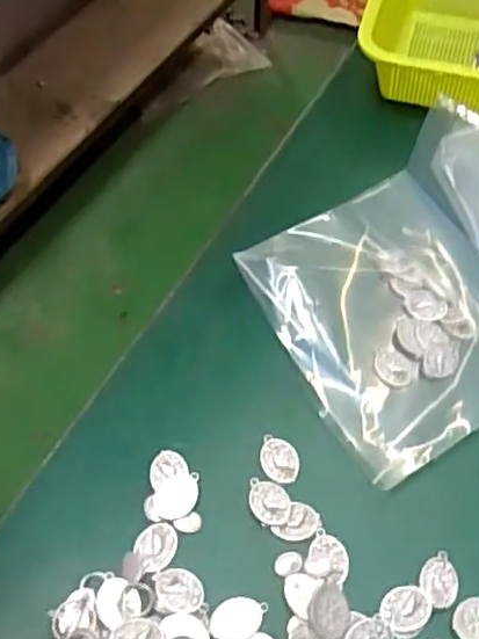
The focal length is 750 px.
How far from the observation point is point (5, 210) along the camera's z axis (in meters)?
1.25

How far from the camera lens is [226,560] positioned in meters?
0.48

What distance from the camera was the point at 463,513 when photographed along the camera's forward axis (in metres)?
0.50

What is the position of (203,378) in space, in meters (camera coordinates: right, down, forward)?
(-0.027, 0.044, 0.556)

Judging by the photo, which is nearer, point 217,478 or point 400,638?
point 400,638

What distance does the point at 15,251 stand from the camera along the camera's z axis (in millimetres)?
1528

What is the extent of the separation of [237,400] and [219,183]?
3.736 feet

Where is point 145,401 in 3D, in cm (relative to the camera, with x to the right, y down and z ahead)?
(-6.8, 6.0, 54.5)

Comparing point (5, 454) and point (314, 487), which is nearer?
point (314, 487)

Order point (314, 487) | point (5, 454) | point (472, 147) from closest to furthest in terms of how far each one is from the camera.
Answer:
point (314, 487) → point (472, 147) → point (5, 454)

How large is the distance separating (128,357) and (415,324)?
0.22 metres

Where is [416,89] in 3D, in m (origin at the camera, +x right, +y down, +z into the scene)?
(0.160, -0.207, 0.665)

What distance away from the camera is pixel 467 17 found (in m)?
0.76

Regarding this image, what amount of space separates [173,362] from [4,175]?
2.580 ft

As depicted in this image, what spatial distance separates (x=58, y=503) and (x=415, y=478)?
240mm

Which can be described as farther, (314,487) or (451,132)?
(451,132)

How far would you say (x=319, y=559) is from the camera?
483 millimetres

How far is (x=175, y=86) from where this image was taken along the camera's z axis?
5.550 feet

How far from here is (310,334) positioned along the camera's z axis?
0.55 metres

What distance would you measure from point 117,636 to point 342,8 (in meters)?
1.61

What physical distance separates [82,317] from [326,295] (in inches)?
37.93

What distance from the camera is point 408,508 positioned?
1.635ft

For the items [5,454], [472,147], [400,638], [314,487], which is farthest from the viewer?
[5,454]
